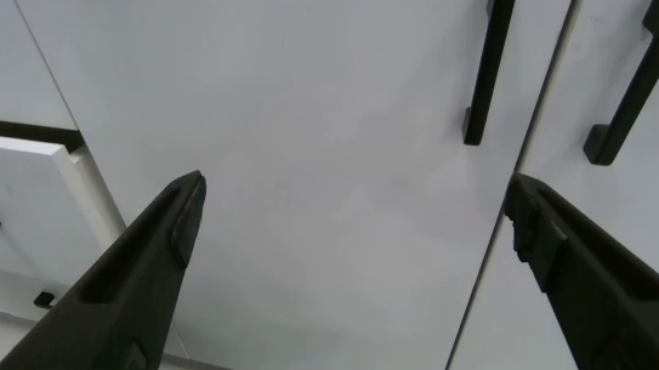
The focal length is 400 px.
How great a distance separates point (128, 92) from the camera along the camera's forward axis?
1.133 ft

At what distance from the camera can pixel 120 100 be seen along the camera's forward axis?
0.353 m

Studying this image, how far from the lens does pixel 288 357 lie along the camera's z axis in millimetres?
544

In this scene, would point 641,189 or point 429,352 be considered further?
point 429,352

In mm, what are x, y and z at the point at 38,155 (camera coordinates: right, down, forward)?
(-291, -29, 394)

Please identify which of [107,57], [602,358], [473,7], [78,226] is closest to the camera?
[602,358]

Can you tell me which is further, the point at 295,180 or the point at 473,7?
the point at 295,180

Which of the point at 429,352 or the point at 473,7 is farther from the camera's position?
the point at 429,352

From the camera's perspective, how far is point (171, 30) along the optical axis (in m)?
0.297

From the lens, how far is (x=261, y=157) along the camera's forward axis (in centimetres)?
35.3

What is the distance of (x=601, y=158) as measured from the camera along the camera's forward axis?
0.792ft

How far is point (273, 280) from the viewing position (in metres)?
0.449

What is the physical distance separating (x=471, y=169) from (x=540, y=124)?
0.056 m

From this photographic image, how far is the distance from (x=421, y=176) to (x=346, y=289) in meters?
0.168

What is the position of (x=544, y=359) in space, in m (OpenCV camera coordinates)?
(0.221, 0.180, 0.403)

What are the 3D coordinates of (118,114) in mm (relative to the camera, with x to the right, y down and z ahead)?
(-194, -65, 365)

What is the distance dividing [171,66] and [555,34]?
0.269 meters

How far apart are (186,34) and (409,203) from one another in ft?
0.712

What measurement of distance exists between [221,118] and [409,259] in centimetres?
21.0

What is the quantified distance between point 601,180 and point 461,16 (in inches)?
5.87

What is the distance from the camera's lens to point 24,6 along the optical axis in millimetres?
315

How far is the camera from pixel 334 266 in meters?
0.403

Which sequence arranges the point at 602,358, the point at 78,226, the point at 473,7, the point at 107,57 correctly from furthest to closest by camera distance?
1. the point at 78,226
2. the point at 107,57
3. the point at 473,7
4. the point at 602,358
